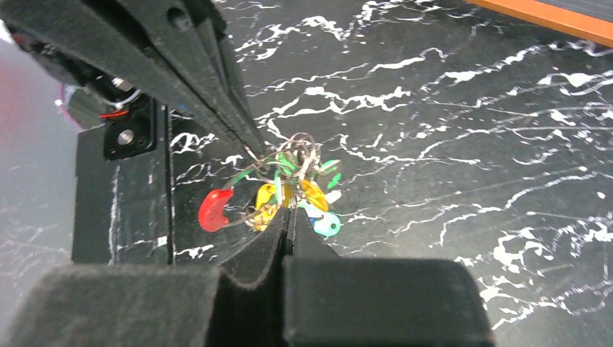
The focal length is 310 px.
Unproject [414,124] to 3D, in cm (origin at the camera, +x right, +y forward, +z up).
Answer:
(11.3, 33.0, 5.5)

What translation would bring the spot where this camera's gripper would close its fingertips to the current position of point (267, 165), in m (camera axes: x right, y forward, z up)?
(-0.016, 0.040, 0.024)

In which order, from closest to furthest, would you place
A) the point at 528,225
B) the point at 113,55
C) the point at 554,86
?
the point at 113,55 < the point at 528,225 < the point at 554,86

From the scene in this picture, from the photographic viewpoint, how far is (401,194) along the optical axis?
30.9cm

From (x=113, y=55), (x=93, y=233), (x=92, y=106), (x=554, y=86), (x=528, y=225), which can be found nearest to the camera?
(x=113, y=55)

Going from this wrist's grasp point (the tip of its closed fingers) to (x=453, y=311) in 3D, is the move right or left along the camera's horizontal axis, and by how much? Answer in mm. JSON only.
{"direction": "right", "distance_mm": 22}

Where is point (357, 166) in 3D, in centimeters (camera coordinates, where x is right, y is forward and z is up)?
(5.2, 32.7, 1.0)

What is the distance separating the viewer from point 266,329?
0.214ft

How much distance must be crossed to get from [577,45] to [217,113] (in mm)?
384

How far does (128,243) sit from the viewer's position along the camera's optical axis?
0.35m

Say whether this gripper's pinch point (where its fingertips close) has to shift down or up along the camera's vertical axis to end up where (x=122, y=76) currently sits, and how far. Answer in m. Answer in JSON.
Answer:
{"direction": "up", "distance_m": 0.061}

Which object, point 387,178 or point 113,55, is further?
point 387,178

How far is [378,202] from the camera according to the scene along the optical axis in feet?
1.02

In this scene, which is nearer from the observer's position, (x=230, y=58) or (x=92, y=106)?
(x=230, y=58)

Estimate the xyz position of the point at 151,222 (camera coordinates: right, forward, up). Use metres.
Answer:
(-0.176, 0.352, -0.051)

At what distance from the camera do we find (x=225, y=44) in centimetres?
18.7

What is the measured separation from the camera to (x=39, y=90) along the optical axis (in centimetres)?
45.9

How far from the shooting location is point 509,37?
34.2 centimetres

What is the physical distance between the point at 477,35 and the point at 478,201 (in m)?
0.20

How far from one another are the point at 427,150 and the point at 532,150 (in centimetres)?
9.7

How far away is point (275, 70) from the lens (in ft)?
1.27

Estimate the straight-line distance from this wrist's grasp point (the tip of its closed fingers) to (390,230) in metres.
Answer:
0.18

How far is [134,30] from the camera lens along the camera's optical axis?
0.13 m

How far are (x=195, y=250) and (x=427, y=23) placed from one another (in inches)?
14.55

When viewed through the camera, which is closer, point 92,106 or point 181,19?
point 181,19

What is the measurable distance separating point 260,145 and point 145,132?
281 mm

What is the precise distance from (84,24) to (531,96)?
37.2 centimetres
